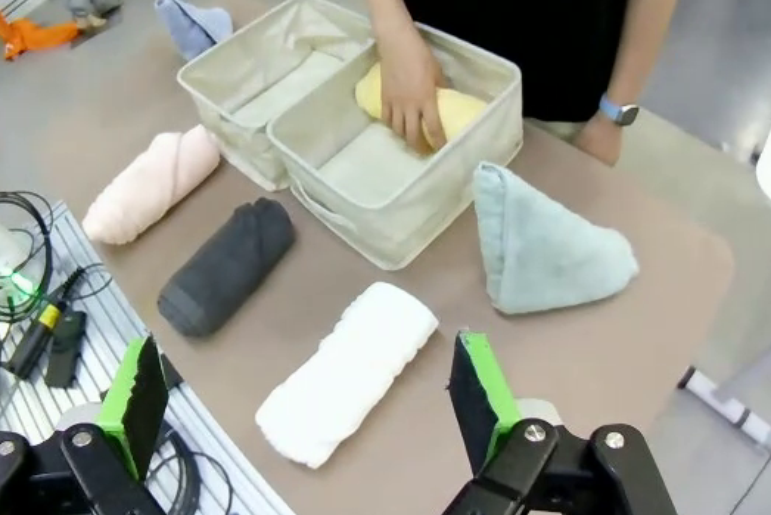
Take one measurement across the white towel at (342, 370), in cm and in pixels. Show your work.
Physical size: about 8.5 cm
Edge pixels: (318, 349), (378, 402)
Size in the image = sqrt((378 - 318)^2 + (402 - 349)^2) = 80 px
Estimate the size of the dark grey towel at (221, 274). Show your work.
Physical size: about 20.6 cm
Edge pixels: (174, 325), (284, 209)
Size in the image = sqrt((284 - 174)^2 + (325 - 209)^2) = 160 px
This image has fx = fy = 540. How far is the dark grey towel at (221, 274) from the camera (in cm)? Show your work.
Distance from the camera = focal length * physical size / size in the image = 540 * 20.6 / 160 = 69.5 cm
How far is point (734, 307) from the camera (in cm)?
123.8
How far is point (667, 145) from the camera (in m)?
1.64
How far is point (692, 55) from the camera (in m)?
1.85
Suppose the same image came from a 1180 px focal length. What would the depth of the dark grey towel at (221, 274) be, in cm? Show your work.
Distance from the camera = focal length * physical size / size in the image = 1180 * 20.6 / 160 = 151.9 cm
